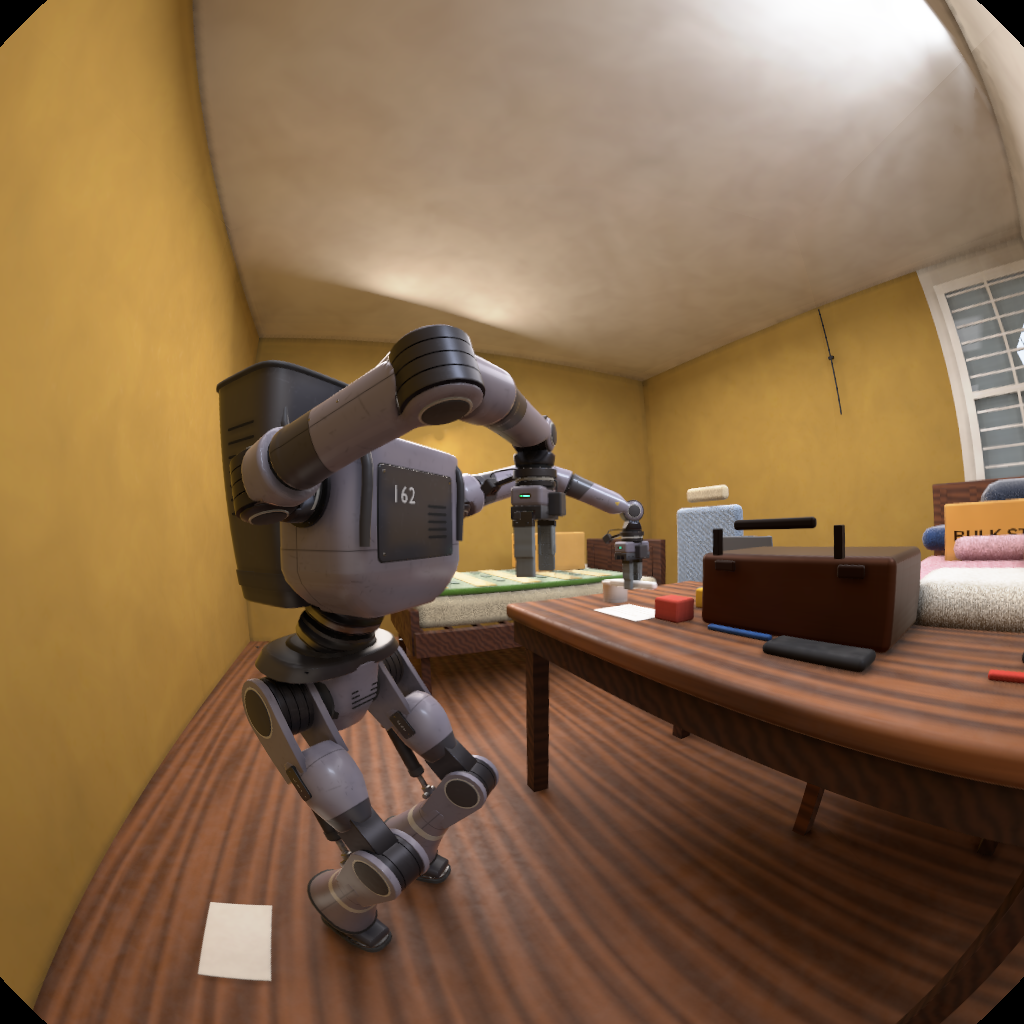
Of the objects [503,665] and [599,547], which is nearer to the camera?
[503,665]

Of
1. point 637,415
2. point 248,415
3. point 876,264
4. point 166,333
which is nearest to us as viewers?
point 248,415

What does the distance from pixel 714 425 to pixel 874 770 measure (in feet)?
13.584

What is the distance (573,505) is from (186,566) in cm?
362.1

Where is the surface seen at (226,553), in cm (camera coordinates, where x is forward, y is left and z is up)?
(258.1, 211.6, -30.8)

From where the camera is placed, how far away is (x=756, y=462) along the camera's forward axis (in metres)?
3.445

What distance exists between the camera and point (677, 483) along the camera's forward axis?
4.450 metres

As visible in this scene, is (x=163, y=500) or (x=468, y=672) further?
(x=468, y=672)

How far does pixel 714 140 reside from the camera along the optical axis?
1.273 meters

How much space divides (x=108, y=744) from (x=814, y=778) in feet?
5.990

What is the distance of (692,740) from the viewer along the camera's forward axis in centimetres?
154.9

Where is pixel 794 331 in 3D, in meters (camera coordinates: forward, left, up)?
(2.898, -2.534, 1.619)

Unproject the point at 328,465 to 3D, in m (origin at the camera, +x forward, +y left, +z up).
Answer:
(0.429, 0.203, 0.051)

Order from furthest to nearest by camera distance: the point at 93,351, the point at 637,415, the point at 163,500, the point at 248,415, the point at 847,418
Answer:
the point at 637,415 → the point at 847,418 → the point at 163,500 → the point at 93,351 → the point at 248,415

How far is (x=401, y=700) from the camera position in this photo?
0.820 meters

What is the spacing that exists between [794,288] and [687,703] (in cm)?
338.0

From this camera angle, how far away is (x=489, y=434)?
13.416ft

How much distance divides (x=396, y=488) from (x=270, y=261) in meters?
2.689

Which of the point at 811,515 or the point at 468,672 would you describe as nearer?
the point at 468,672

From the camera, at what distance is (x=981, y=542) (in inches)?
34.40

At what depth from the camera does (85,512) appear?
831mm

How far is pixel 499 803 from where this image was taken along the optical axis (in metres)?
1.218

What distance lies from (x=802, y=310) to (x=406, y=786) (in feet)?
14.156
